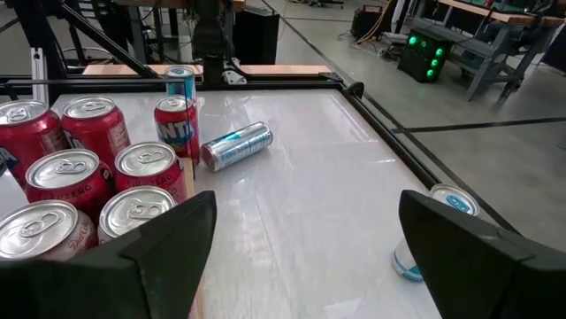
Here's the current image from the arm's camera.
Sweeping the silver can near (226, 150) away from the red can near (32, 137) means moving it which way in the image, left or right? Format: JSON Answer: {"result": "right"}
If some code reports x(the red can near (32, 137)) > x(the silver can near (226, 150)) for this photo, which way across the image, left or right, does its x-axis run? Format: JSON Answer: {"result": "left"}
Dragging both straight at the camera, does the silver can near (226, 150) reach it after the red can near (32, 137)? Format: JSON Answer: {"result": "yes"}
